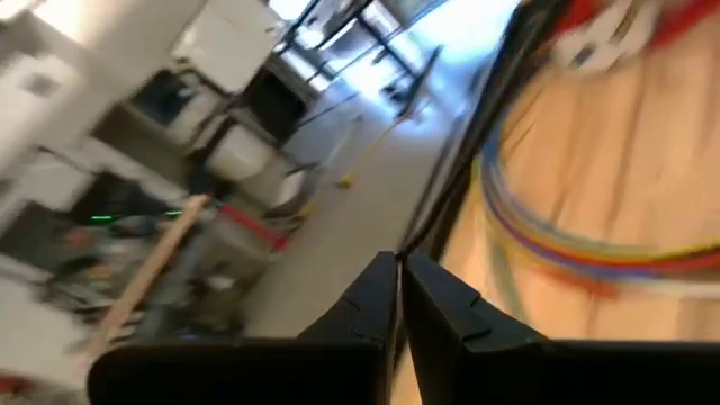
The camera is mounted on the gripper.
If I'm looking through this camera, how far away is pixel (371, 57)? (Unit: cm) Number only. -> 381.4
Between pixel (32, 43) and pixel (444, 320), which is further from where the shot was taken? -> pixel (32, 43)
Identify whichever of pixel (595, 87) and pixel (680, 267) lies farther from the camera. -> pixel (595, 87)
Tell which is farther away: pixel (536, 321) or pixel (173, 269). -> pixel (173, 269)
